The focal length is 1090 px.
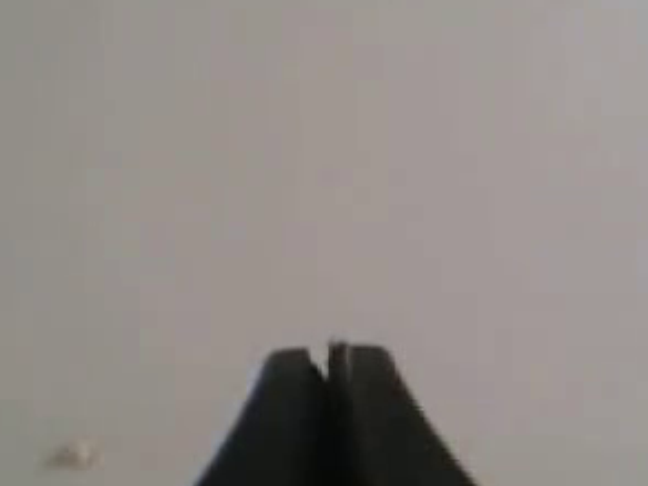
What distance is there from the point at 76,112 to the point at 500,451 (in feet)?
1.136

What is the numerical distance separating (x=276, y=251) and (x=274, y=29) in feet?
0.405

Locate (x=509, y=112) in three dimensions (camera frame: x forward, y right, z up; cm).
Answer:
(54.8, 9.4, 6.6)

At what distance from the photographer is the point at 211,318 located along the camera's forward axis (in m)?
0.575

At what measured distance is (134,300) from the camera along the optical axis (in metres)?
0.555

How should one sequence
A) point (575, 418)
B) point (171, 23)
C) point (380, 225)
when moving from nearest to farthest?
1. point (171, 23)
2. point (380, 225)
3. point (575, 418)

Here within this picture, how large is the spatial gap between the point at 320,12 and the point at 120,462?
0.913ft

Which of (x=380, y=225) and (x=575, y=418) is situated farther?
(x=575, y=418)

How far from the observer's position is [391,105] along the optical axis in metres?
0.528

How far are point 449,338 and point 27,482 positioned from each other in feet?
0.793

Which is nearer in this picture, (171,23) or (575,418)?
(171,23)

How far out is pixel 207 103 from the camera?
1.645 feet

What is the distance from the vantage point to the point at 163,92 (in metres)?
0.492

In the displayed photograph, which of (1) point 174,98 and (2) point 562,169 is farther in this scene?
(2) point 562,169

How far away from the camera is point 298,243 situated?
561 mm

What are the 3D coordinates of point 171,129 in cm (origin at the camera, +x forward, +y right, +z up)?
(50.4, -7.1, 5.3)

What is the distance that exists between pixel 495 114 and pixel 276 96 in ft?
0.379

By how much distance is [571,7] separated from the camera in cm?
52.3

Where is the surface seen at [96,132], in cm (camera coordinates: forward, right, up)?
(49.5, -10.4, 5.1)

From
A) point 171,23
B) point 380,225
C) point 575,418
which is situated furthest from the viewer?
point 575,418

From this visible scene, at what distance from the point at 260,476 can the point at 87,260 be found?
1.498 feet

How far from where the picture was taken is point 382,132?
53.5 cm

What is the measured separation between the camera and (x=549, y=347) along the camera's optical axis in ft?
2.116
